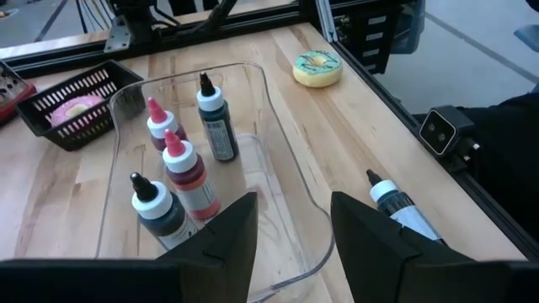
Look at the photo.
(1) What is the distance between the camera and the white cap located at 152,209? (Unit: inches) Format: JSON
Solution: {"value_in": 8.2}
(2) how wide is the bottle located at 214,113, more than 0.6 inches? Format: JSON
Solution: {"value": true}
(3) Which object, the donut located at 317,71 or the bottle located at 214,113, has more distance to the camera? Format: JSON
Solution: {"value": "donut"}
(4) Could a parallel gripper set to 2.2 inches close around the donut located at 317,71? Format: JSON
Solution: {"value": false}
